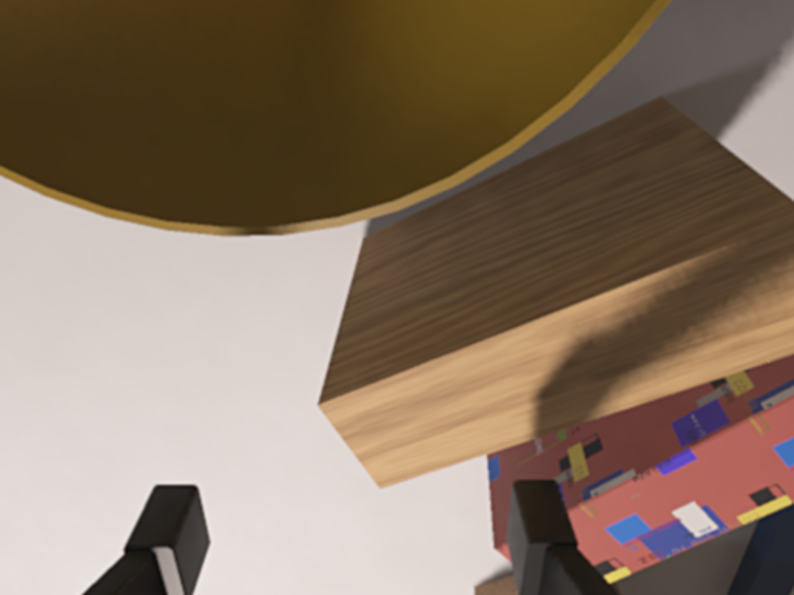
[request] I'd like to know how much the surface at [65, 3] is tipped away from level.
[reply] about 47°
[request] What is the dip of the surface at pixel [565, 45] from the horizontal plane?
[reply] about 55°
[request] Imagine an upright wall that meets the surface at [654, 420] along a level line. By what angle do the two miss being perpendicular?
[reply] about 90°
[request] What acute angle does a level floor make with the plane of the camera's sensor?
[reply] about 29°
